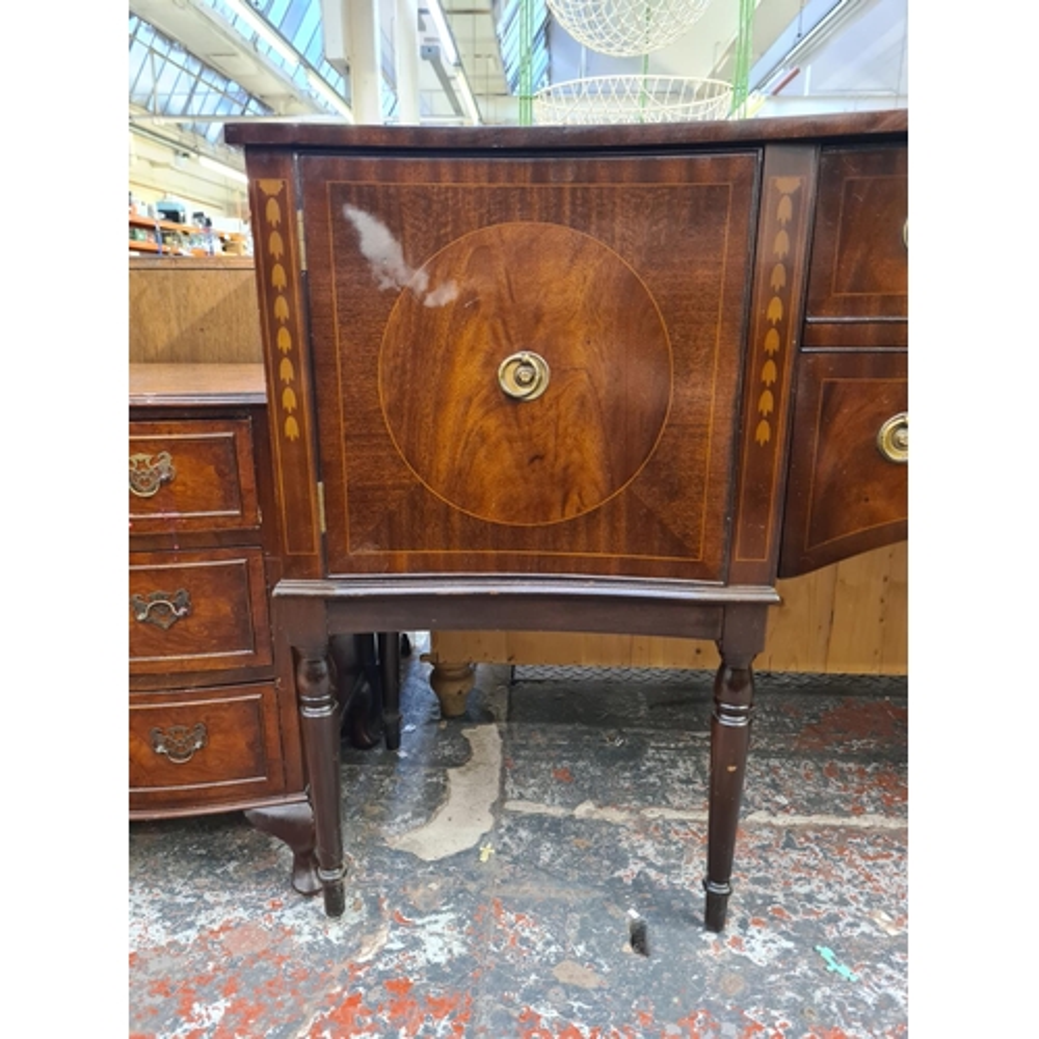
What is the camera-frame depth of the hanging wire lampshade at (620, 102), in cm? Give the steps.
Opposite edges: (532, 100), (732, 100)
Actual span across the view ≈ 36.4 cm
Apparent span = 732 - 532 = 200 px
Focal length ≈ 720 px
Distance = focal length × actual span / apparent span = 720 × 36.4 / 200 = 131.0 cm
